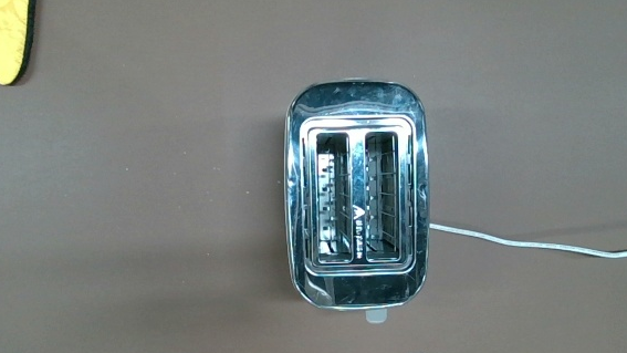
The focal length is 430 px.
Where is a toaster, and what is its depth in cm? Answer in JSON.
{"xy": [355, 180], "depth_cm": 46.2}
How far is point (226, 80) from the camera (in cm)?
62.3
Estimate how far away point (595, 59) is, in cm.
62.8
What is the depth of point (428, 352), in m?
0.653
